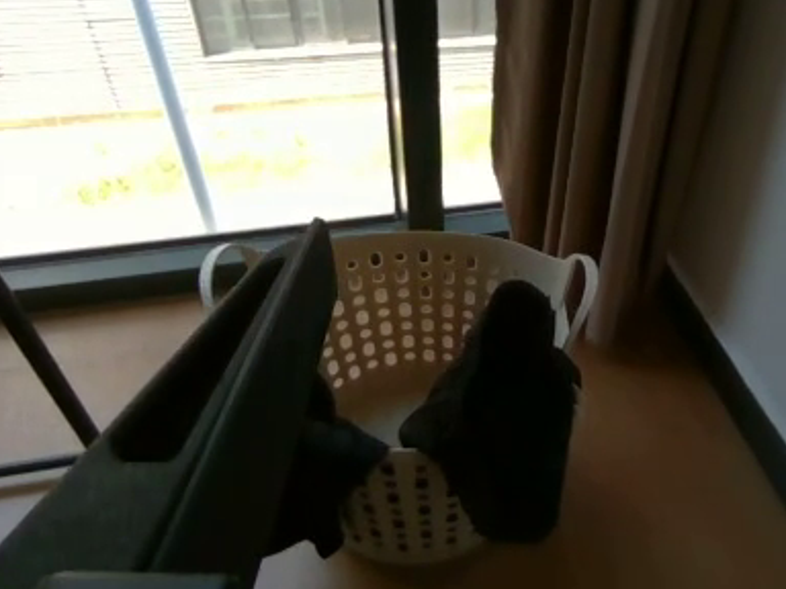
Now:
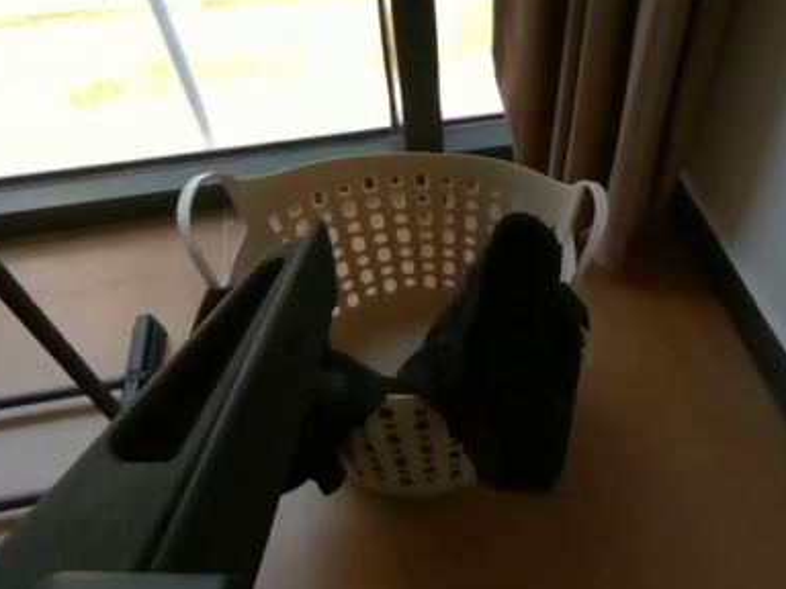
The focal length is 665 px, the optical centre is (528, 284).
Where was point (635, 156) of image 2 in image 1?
[622, 239]
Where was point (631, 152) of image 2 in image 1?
[618, 236]
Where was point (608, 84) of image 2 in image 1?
[595, 173]
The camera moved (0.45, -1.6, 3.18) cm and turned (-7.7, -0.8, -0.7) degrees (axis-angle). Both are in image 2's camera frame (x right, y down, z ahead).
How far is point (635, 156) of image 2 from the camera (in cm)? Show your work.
Match in image 1: (622, 239)
Lens distortion: small
Without the rotation = (622, 239) rotated by (7.7, 0.8, 0.7) degrees = (634, 149)
Parallax in y = 149 − 156 = -7 px, too small to triangulate
Depth by eye ≈ 102.6 cm
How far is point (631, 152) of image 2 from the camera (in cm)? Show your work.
Match in image 1: (618, 236)
Lens distortion: small
Without the rotation = (618, 236) rotated by (7.7, 0.8, 0.7) degrees = (630, 146)
Parallax in y = 146 − 152 = -6 px, too small to triangulate
Depth by eye ≈ 102.0 cm
